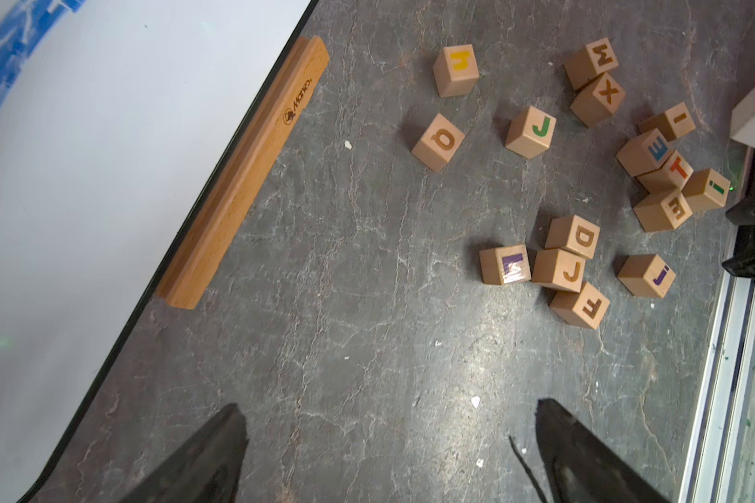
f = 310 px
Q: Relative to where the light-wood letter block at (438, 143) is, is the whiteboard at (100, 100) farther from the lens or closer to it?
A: Closer
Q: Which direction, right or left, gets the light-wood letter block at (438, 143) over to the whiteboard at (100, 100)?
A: Left
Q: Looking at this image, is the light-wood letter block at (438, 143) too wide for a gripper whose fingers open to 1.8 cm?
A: Yes
